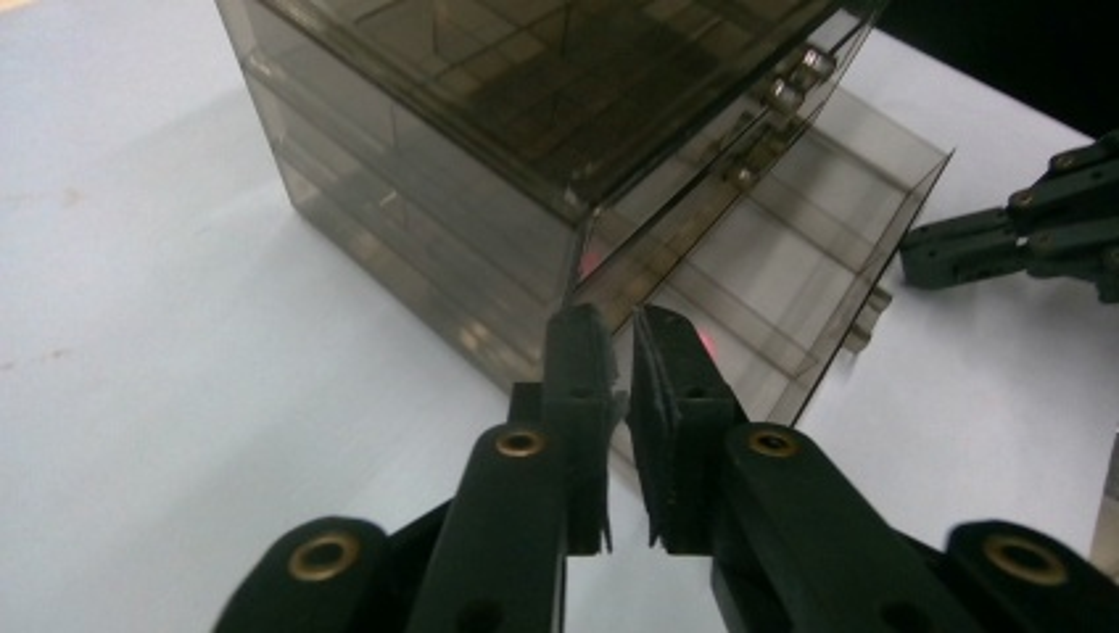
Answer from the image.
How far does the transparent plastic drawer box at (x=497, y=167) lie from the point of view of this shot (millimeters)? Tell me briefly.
About 123 mm from the camera.
